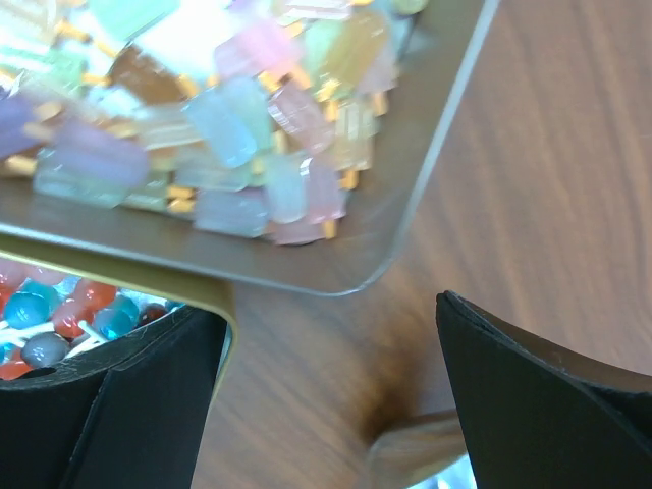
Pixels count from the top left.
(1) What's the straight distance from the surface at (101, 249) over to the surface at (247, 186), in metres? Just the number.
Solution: 0.060
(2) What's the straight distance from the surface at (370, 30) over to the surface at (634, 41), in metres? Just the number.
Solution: 0.144
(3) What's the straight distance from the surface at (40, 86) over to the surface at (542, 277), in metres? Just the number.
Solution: 0.248
